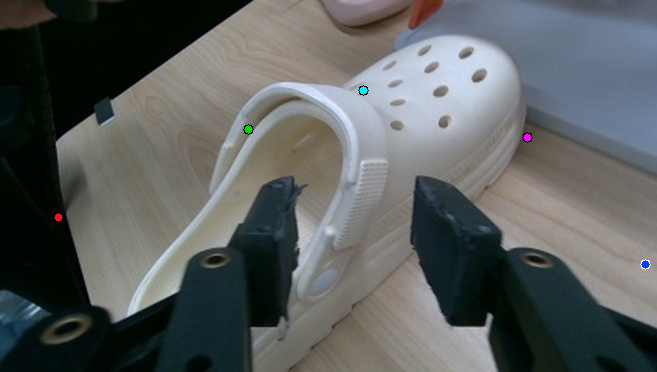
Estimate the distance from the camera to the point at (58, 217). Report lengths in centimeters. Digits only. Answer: 31.5
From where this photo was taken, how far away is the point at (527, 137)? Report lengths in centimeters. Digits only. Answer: 21.9
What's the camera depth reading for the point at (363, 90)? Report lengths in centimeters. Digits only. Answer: 18.9
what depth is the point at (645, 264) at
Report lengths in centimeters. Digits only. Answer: 16.3
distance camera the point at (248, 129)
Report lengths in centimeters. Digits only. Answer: 17.0
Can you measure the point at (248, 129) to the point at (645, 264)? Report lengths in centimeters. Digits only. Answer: 20.5
